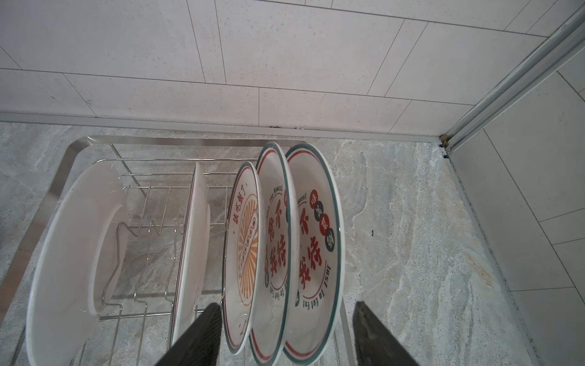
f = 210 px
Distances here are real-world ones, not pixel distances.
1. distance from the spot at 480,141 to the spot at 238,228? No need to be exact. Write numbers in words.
Fifty-four centimetres
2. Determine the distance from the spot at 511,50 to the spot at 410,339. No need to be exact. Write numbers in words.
Forty-six centimetres
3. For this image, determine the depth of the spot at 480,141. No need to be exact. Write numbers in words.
Forty-five centimetres
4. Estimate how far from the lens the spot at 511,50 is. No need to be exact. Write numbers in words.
Thirty-four centimetres
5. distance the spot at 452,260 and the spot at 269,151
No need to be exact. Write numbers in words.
Thirty-seven centimetres
